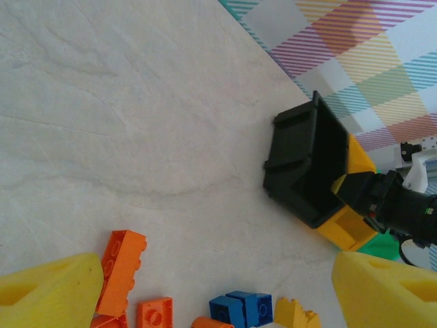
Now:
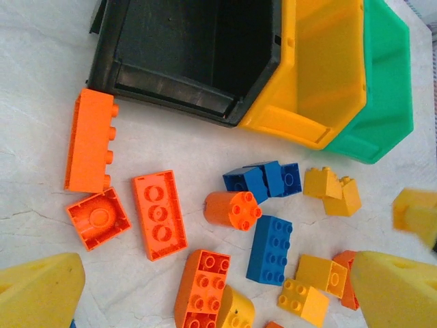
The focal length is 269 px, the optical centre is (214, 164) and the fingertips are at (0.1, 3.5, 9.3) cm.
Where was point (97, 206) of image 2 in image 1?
[110, 327]
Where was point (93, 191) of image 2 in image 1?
[112, 315]
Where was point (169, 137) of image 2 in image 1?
[172, 265]
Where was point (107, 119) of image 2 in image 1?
[137, 254]
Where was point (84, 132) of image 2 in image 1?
[120, 263]
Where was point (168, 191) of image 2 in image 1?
[165, 317]
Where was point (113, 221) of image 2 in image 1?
out of view
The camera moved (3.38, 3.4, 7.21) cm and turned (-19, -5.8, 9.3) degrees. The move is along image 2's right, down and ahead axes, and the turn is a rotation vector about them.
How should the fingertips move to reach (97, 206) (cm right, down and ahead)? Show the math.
Match in image 1: (110, 327)
Lens distortion: small
With the camera's turn undone = (110, 327) rotated by (19, 5.8, -9.3) degrees = (168, 230)
Shift in x = 168 - 97 = 71 px
Pixels from centre = 168 - 214 = -46 px
Depth = (focal length * move right - pixels from centre * move ahead) / shift = (269 * 3.38 - (-46) * 7.21) / 71 = (909.22 - (-331.66)) / 71 = 1240.88 / 71 = 17.5 cm
Right of the camera = (x - centre x) * depth / focal length = (97 - 214) * 17.5 / 269 = -7.6 cm
Down from the camera = (y - centre y) * depth / focal length = (206 - 164) * 17.5 / 269 = 2.7 cm
From the fingertips = (right, down, depth) - fingertips = (-7.6, 2.7, 17.5) - (0.1, 3.5, 9.3) = (-7.7, -0.8, 8.2) cm
Would the fingertips close on that exact spot? no
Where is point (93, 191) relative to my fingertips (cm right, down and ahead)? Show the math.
Match in image 1: (112, 315)
Lens distortion: small
With the camera's turn undone = (112, 315) rotated by (19, 5.8, -9.3) degrees = (167, 221)
Shift in x = 167 - 93 = 74 px
Pixels from centre = 167 - 214 = -47 px
Depth = (focal length * move right - pixels from centre * move ahead) / shift = (269 * 3.38 - (-47) * 7.21) / 74 = (909.22 - (-338.87)) / 74 = 1248.09 / 74 = 16.9 cm
Right of the camera = (x - centre x) * depth / focal length = (93 - 214) * 16.9 / 269 = -7.6 cm
Down from the camera = (y - centre y) * depth / focal length = (191 - 164) * 16.9 / 269 = 1.7 cm
From the fingertips = (right, down, depth) - fingertips = (-7.6, 1.7, 16.9) - (0.1, 3.5, 9.3) = (-7.7, -1.8, 7.6) cm
Would the fingertips close on that exact spot? no
